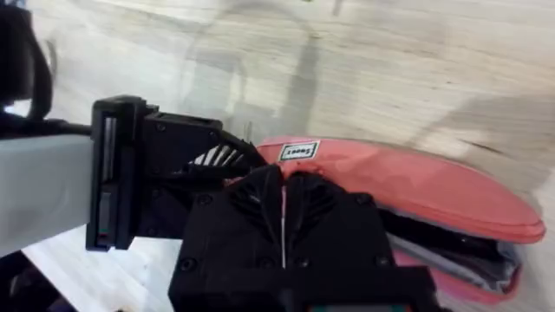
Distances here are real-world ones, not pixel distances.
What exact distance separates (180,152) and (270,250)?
4.92 inches

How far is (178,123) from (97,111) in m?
0.048

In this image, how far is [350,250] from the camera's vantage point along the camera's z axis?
0.399 feet

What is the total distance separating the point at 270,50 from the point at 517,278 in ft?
0.932

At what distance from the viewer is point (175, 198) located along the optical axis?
0.225 metres

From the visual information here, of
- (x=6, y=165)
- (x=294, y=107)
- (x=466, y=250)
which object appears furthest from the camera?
(x=294, y=107)

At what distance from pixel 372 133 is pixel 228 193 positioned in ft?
0.569

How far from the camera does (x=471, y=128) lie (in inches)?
9.75

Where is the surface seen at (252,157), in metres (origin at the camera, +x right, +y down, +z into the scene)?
(-0.022, 0.004, 0.243)

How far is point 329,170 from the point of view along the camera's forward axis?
235mm

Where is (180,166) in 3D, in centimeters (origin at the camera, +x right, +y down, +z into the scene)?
(-7.1, 1.1, 22.4)

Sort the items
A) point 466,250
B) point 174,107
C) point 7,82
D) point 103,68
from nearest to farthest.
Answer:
point 7,82 < point 466,250 < point 174,107 < point 103,68

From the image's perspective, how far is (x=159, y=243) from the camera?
0.428 m

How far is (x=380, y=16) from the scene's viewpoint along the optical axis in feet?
0.923

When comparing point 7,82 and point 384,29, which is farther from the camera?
point 384,29

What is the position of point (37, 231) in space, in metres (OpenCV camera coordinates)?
(-0.132, 0.044, 0.172)

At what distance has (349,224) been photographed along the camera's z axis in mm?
133

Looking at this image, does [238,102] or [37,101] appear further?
[238,102]

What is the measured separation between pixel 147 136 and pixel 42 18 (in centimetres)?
55.6

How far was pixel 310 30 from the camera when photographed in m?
0.315

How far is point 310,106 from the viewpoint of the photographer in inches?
12.45

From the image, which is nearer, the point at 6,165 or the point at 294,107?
the point at 6,165

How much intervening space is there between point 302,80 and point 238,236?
0.223 meters
